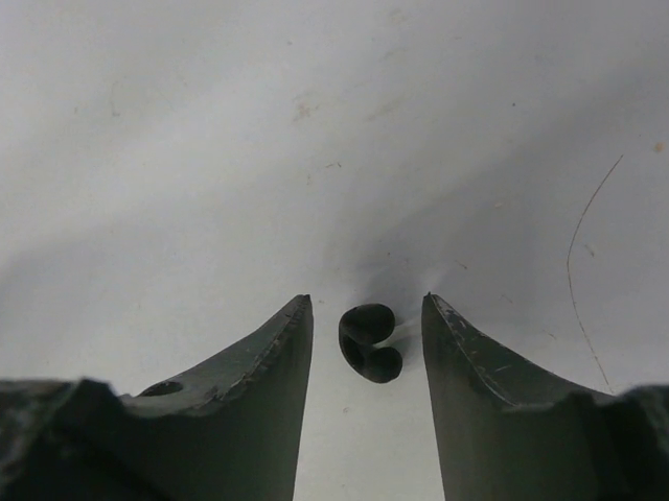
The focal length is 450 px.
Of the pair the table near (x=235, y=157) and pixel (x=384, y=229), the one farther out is the table near (x=235, y=157).
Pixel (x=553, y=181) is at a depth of one hundred thirty-four millimetres.
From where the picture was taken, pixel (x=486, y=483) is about sixty-six millimetres away.
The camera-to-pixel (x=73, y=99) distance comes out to two hundred thirteen millimetres.
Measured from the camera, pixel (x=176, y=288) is one hundred ninety-one millimetres away.
